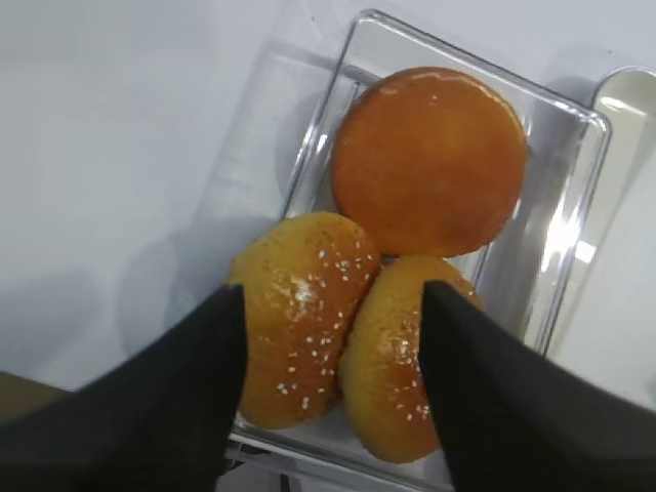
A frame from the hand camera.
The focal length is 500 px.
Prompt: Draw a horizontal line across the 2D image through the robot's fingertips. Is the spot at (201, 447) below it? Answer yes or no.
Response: yes

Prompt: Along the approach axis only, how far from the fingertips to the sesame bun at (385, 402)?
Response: ~5.5 cm

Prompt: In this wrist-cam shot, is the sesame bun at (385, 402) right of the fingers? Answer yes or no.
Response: yes

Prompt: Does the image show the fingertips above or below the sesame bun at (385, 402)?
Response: above

